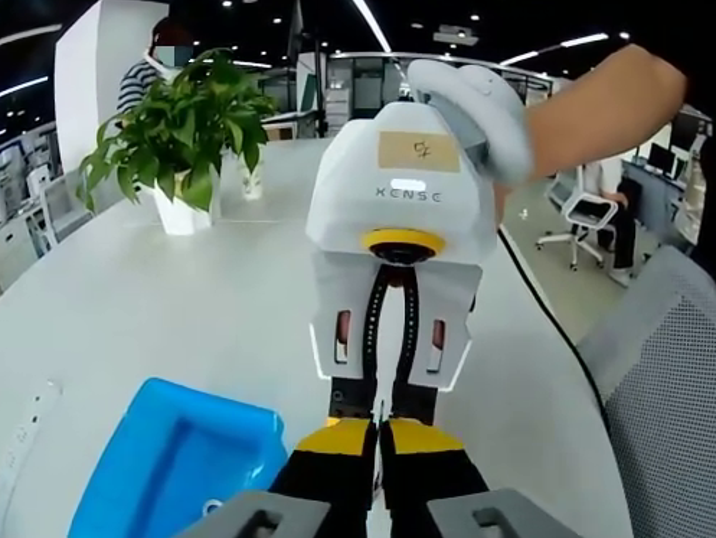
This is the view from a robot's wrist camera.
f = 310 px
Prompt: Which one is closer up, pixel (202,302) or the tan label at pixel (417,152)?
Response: the tan label at pixel (417,152)

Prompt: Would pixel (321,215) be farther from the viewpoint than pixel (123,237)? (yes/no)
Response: no

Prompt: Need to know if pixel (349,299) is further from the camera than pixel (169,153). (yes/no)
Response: no

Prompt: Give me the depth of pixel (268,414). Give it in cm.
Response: 17 centimetres

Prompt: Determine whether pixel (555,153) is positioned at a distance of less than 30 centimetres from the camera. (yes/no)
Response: yes

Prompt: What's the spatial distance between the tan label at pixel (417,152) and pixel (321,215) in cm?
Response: 4 centimetres

